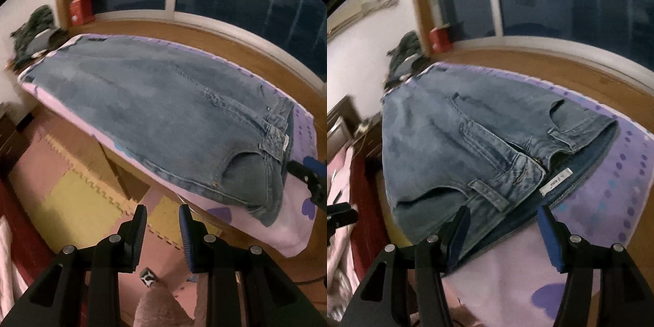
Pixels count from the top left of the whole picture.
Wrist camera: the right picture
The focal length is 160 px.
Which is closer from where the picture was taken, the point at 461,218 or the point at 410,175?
the point at 461,218

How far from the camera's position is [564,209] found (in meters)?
0.156

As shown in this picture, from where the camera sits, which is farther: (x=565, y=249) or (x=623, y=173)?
(x=623, y=173)

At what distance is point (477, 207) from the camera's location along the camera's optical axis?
171 millimetres

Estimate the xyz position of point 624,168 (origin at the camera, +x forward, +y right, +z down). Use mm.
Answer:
(165, 197, 6)

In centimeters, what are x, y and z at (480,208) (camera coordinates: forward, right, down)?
(17.0, -1.2, 5.1)

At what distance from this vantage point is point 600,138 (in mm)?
202

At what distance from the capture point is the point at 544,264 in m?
0.125

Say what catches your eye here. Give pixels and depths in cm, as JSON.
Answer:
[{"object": "white label", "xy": [555, 182], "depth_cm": 17.7}, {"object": "lilac cloth", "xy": [612, 181], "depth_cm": 16.0}]

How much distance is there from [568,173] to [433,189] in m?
0.180

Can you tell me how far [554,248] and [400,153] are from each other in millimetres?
298

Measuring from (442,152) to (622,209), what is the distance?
0.908 ft

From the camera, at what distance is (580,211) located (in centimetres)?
14.9

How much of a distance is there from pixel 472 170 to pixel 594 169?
17.0cm

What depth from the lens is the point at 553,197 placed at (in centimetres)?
16.7

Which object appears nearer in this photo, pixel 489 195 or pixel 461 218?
pixel 461 218

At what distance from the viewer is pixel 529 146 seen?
0.697 ft

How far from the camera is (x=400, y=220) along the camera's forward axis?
6.76 inches
